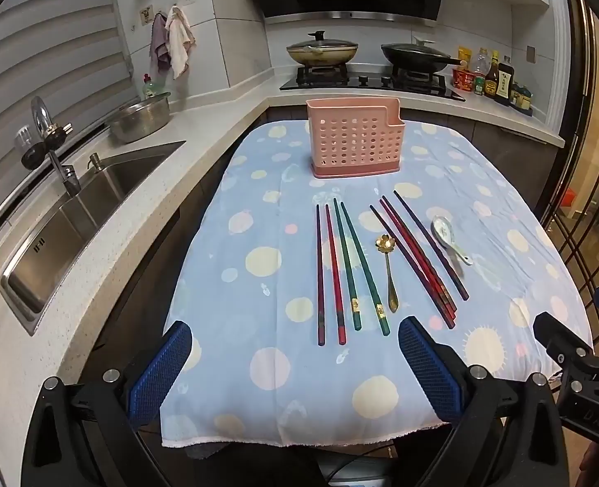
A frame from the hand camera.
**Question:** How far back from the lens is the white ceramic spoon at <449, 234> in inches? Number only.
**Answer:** 13.8

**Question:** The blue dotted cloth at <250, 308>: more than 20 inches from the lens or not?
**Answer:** no

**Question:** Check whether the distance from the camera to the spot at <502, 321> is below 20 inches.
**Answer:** yes

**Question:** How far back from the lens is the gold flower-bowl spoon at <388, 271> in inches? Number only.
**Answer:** 12.7

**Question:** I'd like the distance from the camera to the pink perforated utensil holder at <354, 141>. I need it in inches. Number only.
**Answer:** 17.1

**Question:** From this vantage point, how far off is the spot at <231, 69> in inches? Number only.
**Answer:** 31.1

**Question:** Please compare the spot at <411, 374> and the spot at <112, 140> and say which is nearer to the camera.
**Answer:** spot at <411, 374>

